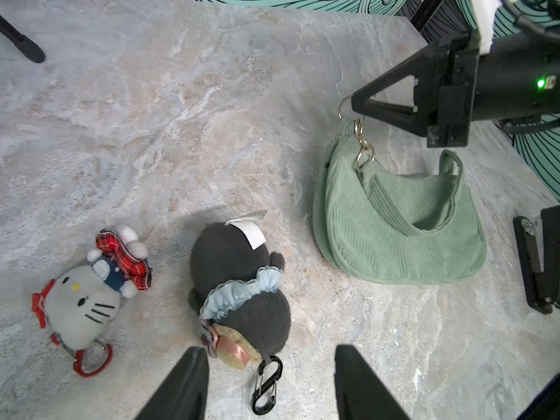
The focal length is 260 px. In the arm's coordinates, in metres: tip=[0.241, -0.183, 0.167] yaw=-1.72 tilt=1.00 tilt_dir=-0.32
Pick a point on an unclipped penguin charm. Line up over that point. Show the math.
Unclipped penguin charm: pixel (242, 316)
Going straight down, the gripper lands at: (231, 362)
Gap right in the image ≈ 0.005 m
Gap up in the image ≈ 0.029 m
Image right, in the arm's axes = (cos(yaw), sin(yaw)) = (cos(-1.72), sin(-1.72)) = (-0.149, -0.989)
Image up, in the arm's axes = (-sin(yaw), cos(yaw)) = (0.989, -0.149)
Move = gap right * image right + gap up * image up = 0.005 * (-0.149, -0.989) + 0.029 * (0.989, -0.149) = (0.028, -0.009) m
Target = tip + move = (0.241, -0.183) + (0.028, -0.009) = (0.269, -0.192) m
Distance to move = sqrt(0.028^2 + (-0.009)^2) = 0.029 m
Lined up before moving (within 0.02 m)? 0.029 >= 0.02, so no
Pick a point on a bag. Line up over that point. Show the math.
Bag: pixel (395, 234)
Going straight down, the gripper lands at: (231, 362)
Gap right in the image ≈ 0.193 m
Gap up in the image ≈ 0.129 m
Image right, in the arm's axes = (cos(yaw), sin(yaw)) = (cos(-1.72), sin(-1.72)) = (-0.149, -0.989)
Image up, in the arm's axes = (-sin(yaw), cos(yaw)) = (0.989, -0.149)
Move = gap right * image right + gap up * image up = 0.193 * (-0.149, -0.989) + 0.129 * (0.989, -0.149) = (0.099, -0.210) m
Target = tip + move = (0.241, -0.183) + (0.099, -0.210) = (0.340, -0.393) m
Distance to move = sqrt(0.099^2 + (-0.210)^2) = 0.232 m
Lined up before moving (within 0.02 m)? 0.232 >= 0.02, so no
